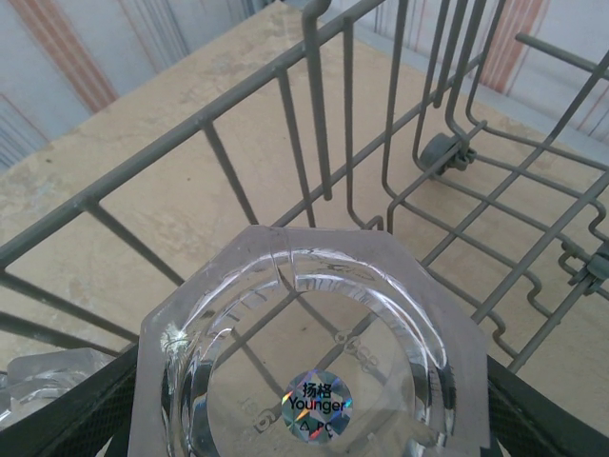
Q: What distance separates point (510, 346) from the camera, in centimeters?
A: Around 21.8 centimeters.
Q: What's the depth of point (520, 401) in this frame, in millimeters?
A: It's roughly 67 millimeters from the lens.
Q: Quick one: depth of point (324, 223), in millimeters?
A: The depth is 276 millimeters.
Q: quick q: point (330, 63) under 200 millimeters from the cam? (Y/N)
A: N
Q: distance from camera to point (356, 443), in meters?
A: It's about 0.078 meters away.
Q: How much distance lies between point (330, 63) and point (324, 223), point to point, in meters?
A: Best guess: 0.182 meters.
